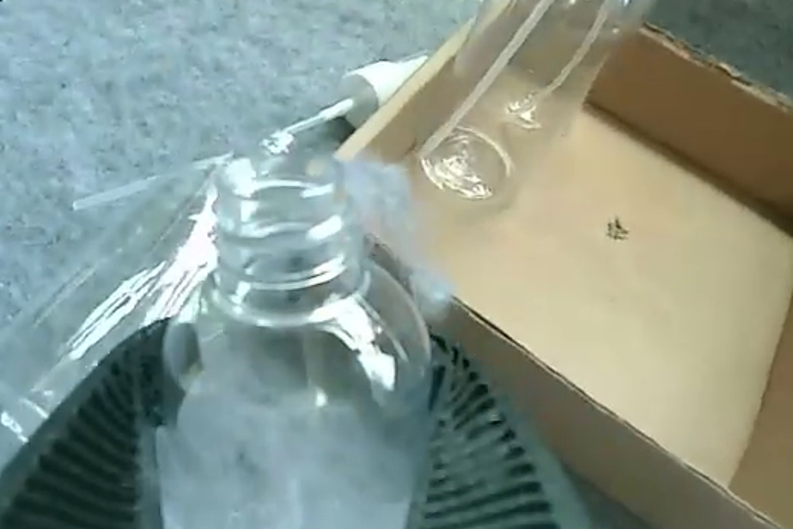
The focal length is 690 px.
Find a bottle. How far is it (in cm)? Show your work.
Pixel: (337, 352)
Edge pixels: (165, 363), (429, 363)
Span in pixels = 429 - 165 = 264 px
Actual span: about 4.2 cm
Depth = focal length * actual span / span in pixels = 690 * 4.2 / 264 = 11.0 cm
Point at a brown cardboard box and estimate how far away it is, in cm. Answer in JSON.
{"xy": [642, 345], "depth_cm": 22.4}
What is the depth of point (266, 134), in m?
0.248
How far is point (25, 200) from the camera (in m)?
0.214
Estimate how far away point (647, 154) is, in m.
0.276
